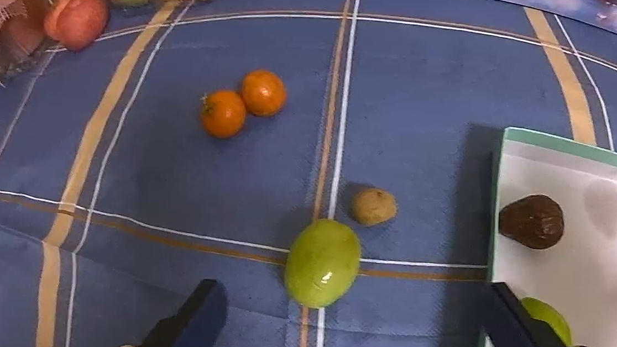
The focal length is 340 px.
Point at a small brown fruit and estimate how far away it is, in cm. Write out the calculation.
Position in the image: (372, 206)
Opposite edges: (349, 204), (396, 209)
Size in the image = √((396 − 349)² + (209 − 204)²) = 47 px
Real size ≈ 2.9 cm
Distance from the camera = focal length × real size ÷ size in the image = 340 × 2.9 ÷ 47 = 21.0 cm
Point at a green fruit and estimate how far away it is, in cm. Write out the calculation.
Position in the image: (322, 261)
Opposite edges: (300, 304), (344, 224)
Size in the image = √((344 − 300)² + (304 − 224)²) = 91 px
Real size ≈ 4.9 cm
Distance from the camera = focal length × real size ÷ size in the image = 340 × 4.9 ÷ 91 = 18.3 cm
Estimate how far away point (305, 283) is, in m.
0.170
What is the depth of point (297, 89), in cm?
25.9
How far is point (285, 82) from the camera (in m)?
0.262
